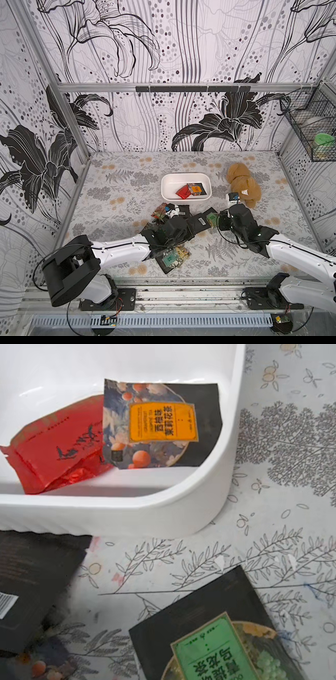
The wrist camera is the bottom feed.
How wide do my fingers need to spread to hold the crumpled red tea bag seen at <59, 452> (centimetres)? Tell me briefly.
Something like 6.7 centimeters.
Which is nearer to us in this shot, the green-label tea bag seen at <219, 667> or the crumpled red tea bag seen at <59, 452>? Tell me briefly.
The green-label tea bag is closer to the camera.
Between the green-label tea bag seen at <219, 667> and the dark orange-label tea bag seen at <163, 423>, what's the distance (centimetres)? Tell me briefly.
Looks like 16.5 centimeters.
